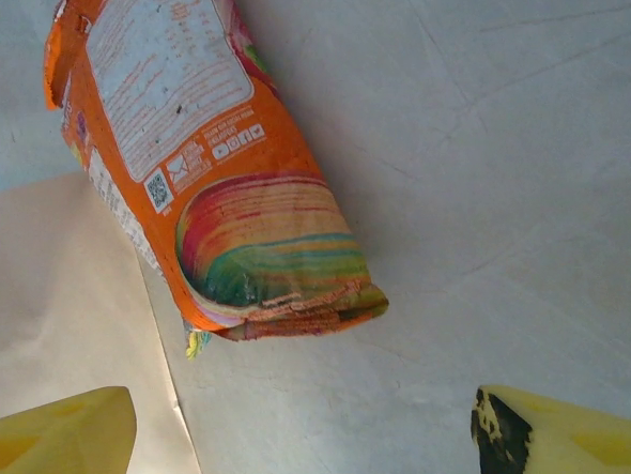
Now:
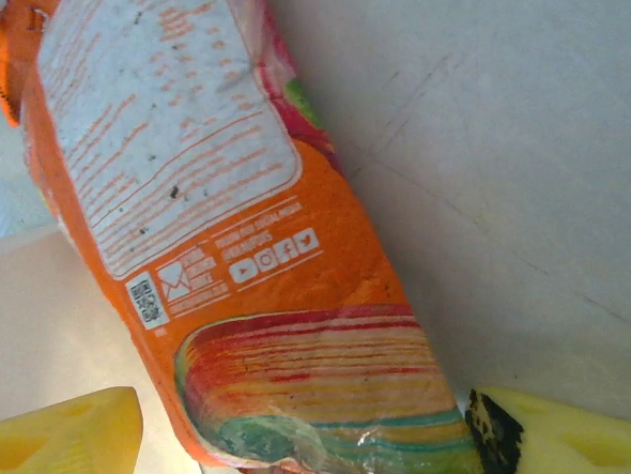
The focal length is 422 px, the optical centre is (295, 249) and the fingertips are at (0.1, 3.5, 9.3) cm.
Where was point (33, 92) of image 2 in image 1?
[81, 67]
